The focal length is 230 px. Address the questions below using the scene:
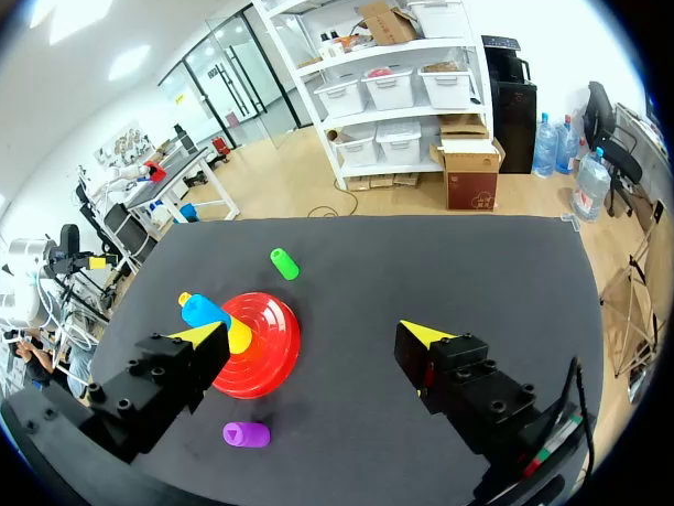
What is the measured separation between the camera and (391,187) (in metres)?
1.681

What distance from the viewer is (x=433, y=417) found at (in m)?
0.187

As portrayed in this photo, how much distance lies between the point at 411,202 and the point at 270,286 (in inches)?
53.28

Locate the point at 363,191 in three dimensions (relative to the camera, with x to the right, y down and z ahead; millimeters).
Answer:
(212, -475, 1755)

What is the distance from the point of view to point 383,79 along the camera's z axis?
109.5cm

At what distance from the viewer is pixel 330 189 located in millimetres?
1919

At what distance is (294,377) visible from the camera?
0.886ft

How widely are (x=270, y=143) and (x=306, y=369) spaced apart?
3819 millimetres

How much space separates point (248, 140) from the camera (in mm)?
4143

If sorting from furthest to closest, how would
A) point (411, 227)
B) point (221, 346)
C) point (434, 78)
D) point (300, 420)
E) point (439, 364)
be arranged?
1. point (434, 78)
2. point (411, 227)
3. point (300, 420)
4. point (221, 346)
5. point (439, 364)

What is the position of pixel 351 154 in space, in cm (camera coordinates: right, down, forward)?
(11.9, -72.8, 162.8)

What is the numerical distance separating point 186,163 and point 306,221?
1.808m

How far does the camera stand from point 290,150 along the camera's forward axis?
112.19 inches

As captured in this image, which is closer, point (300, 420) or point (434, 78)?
point (300, 420)

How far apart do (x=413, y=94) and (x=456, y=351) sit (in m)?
1.642

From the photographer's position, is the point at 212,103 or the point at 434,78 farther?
the point at 212,103

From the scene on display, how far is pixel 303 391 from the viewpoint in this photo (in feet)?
0.834

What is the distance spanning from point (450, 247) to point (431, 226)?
0.177 feet

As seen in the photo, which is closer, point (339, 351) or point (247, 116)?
point (339, 351)

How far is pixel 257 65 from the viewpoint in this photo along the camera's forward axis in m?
3.028

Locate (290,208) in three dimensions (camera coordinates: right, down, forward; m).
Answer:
(-0.397, -0.376, 1.938)

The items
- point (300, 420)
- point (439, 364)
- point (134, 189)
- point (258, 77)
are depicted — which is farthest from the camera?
point (258, 77)

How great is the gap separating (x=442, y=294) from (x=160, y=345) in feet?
0.984
